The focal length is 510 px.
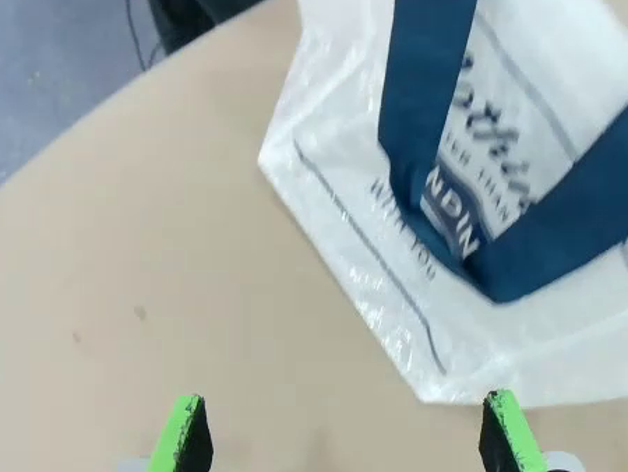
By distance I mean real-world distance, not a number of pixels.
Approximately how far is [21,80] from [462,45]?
1.59m

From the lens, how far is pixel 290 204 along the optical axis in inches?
16.25

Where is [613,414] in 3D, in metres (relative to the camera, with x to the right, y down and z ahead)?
(0.267, 0.157, 0.378)

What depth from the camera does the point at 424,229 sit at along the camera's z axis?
0.931 ft

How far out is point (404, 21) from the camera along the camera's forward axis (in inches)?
8.01

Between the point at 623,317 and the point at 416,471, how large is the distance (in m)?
0.22

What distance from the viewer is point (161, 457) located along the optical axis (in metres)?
0.11

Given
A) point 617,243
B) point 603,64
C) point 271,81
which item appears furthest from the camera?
point 271,81

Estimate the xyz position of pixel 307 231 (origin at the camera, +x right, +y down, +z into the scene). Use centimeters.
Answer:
(-0.5, -0.4, 41.1)

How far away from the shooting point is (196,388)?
366 millimetres

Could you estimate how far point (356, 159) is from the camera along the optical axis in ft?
1.18

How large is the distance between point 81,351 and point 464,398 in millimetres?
302

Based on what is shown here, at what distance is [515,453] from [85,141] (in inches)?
17.15

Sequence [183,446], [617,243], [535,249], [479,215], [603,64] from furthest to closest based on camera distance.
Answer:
[479,215] > [535,249] > [617,243] > [603,64] > [183,446]

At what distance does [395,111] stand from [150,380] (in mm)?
268

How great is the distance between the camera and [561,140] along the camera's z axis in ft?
0.59

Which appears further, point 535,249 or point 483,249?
point 483,249

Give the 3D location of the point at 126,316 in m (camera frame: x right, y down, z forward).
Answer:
(-0.150, 0.061, 0.380)

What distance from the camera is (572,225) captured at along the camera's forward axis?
0.621 feet

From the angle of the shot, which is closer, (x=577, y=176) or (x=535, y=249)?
(x=577, y=176)

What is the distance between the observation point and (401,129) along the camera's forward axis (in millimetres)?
251

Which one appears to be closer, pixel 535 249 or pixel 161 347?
pixel 535 249

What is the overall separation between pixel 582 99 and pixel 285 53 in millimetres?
356
